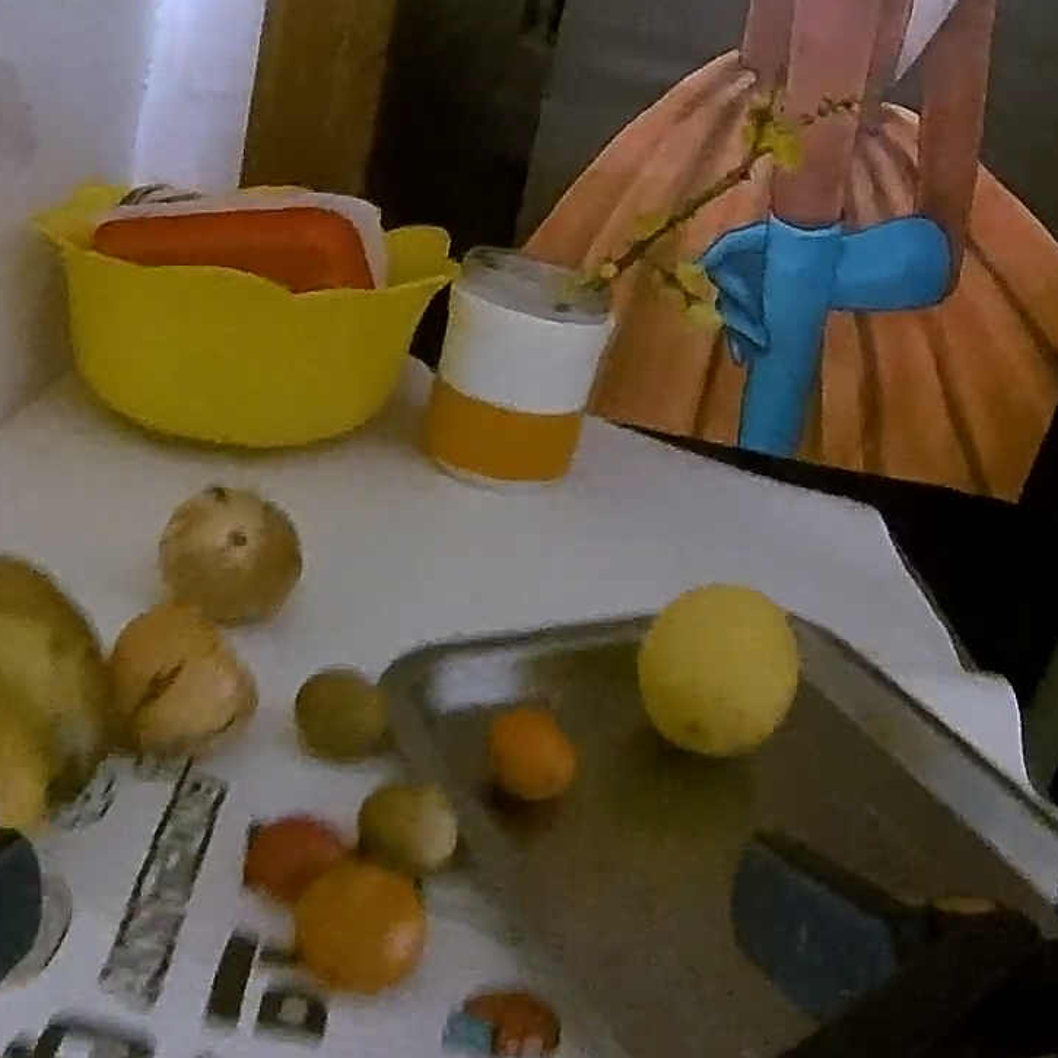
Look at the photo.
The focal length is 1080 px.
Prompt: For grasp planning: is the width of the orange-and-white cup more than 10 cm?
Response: No

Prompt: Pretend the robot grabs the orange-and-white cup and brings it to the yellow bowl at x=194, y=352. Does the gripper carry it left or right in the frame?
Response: Left

